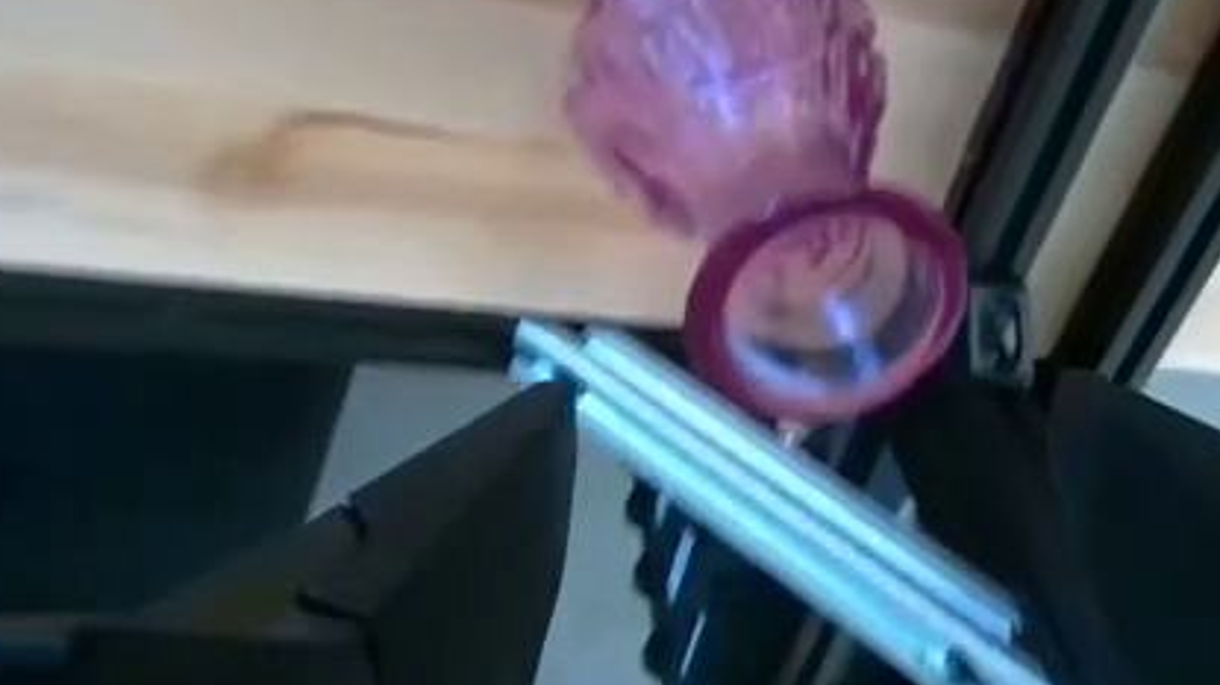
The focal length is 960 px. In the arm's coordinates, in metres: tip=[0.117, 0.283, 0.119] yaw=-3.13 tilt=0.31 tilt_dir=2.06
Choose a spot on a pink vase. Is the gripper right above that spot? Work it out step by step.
Pink vase: pixel (724, 77)
Where the gripper would land: (780, 288)
Gap right in the picture ≈ -0.003 m
Gap up in the picture ≈ 0.016 m
Picture right, in the arm's axes = (cos(yaw), sin(yaw)) = (cos(-3.13), sin(-3.13)) = (-1.000, -0.012)
Picture up, in the arm's axes = (-sin(yaw), cos(yaw)) = (0.012, -1.000)
Move = gap right × picture right + gap up × picture up = -0.003 × (-1.000, -0.012) + 0.016 × (0.012, -1.000) = (0.003, -0.016) m
New position = tip + move = (0.117, 0.283) + (0.003, -0.016) = (0.120, 0.267) m
Distance to move = √(0.003² + (-0.016)²) = 0.016 m
Lined up (within 0.02 m)? 0.016 < 0.02, so yes
